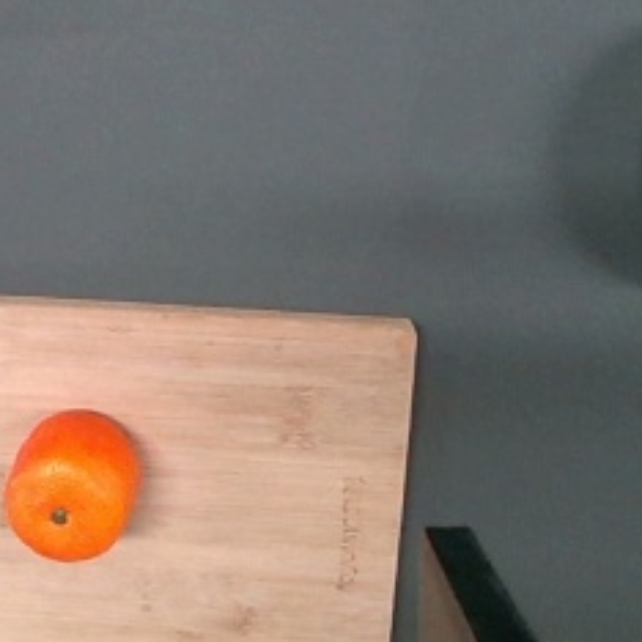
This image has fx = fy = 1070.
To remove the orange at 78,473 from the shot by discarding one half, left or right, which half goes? left
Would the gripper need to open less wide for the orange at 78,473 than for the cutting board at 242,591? yes
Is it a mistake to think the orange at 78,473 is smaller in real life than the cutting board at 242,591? no
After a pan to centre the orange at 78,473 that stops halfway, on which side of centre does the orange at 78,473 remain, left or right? left
